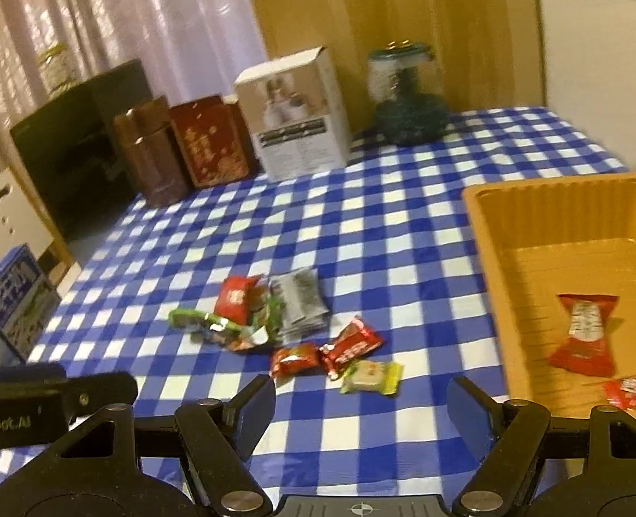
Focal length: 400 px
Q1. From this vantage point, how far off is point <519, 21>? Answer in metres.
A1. about 0.602 metres

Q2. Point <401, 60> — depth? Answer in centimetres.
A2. about 57.2 centimetres

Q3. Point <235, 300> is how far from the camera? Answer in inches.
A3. about 16.3 inches

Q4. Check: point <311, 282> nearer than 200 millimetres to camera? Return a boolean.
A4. false

